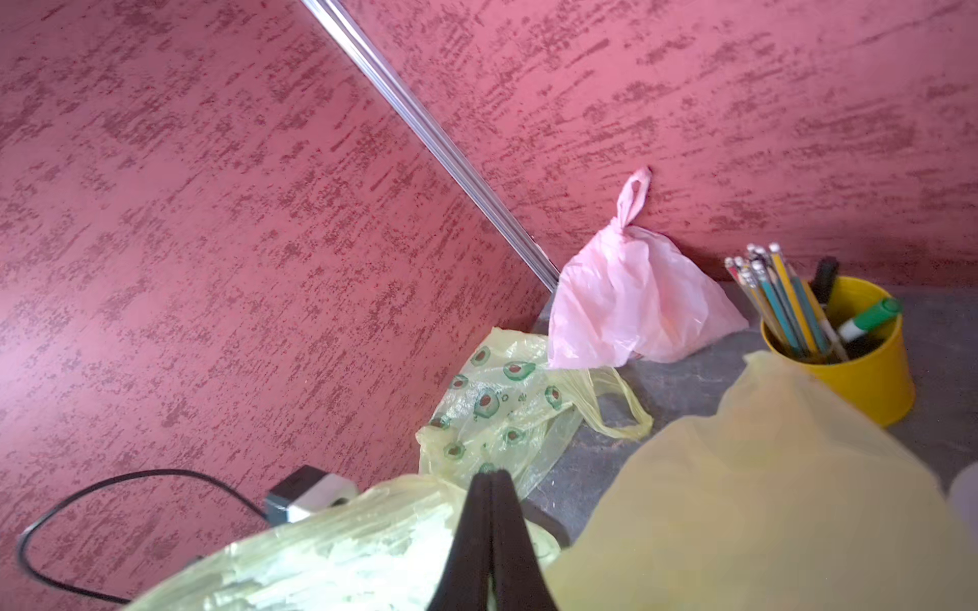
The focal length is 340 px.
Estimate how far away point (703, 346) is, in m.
0.50
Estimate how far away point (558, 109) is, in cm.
47.9
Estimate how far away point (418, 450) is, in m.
0.72
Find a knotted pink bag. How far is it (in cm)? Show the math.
Pixel: (636, 300)
Edges: (549, 340), (682, 255)
Size in the image = √((682 - 549)² + (340 - 255)²) = 158 px
Physical size ≈ 22.9 cm
Distance = focal length · physical size / size in the image = 340 · 22.9 / 158 = 49.3 cm
